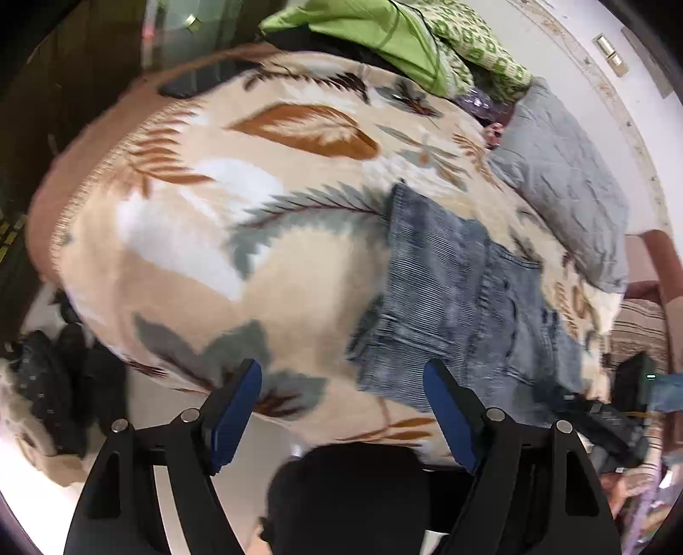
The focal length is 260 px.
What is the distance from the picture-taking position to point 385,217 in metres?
0.23

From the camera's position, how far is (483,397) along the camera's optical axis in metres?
0.18

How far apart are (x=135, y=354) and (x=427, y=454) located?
0.960 feet

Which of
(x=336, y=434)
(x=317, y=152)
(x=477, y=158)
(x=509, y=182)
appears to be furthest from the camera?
(x=509, y=182)

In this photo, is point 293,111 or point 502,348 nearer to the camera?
point 502,348

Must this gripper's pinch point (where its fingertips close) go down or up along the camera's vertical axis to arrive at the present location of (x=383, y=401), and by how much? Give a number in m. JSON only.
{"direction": "down", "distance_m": 0.047}

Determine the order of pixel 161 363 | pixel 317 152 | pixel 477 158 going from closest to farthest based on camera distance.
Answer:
pixel 161 363, pixel 317 152, pixel 477 158

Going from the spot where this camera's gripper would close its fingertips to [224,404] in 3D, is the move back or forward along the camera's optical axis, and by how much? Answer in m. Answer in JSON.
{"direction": "back", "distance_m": 0.056}

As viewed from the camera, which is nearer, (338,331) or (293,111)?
(338,331)

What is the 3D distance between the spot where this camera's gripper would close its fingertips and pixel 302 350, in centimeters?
5.0

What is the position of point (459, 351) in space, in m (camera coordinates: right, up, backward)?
(0.091, -0.045, -0.183)

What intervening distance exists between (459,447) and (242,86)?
36.9cm

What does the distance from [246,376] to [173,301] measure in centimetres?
9.7

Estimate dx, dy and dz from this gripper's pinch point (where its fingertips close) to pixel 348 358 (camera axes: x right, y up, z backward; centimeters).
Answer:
(0.6, -1.2, -5.2)

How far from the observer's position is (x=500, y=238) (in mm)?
343

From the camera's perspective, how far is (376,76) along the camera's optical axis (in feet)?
1.11

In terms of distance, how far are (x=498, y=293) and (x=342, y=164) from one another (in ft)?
0.64

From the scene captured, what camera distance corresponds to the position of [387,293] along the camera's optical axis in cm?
16.3

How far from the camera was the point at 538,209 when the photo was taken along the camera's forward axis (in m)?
0.50

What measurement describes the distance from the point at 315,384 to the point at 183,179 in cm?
18.7

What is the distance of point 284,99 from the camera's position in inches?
9.48

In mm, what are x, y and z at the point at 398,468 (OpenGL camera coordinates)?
(60, -181, -221)

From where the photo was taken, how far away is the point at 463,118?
47.8 centimetres

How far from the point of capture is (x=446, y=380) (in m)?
0.10

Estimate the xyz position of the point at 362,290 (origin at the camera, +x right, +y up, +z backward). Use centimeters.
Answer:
(1.7, 0.2, -19.9)

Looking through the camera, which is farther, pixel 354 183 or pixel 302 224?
pixel 354 183

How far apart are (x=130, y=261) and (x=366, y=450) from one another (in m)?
0.27
